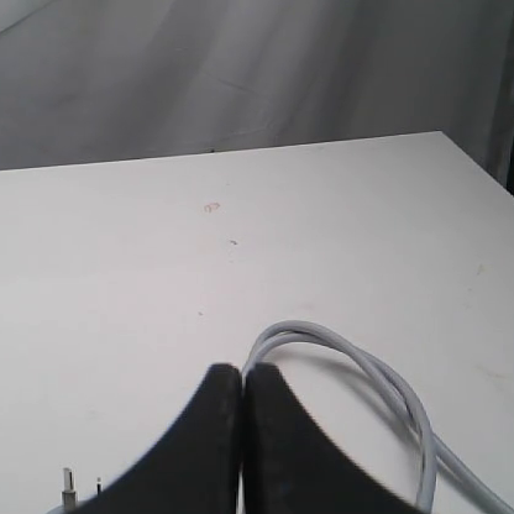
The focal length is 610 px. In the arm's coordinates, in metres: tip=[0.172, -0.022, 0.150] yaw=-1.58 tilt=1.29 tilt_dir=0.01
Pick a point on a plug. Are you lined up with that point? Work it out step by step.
Plug: pixel (69, 486)
Spot straight below the gripper: below the image
Error right in the image ≈ -0.083 m
Error up in the image ≈ 0.086 m
Image right, in the arm's axes = (cos(yaw), sin(yaw)) = (cos(-1.58), sin(-1.58)) = (-0.009, -1.000)
Image up, in the arm's axes = (-sin(yaw), cos(yaw)) = (1.000, -0.009)
Move = error right × image right + error up × image up = -0.083 × (-0.009, -1.000) + 0.086 × (1.000, -0.009) = (0.087, 0.082) m
Target = tip + move = (0.172, -0.022) + (0.087, 0.082) = (0.259, 0.060) m
Distance to move = √(0.087² + 0.082²) = 0.120 m
Lined up (within 0.02 m)? 0.120 ≥ 0.02, so no
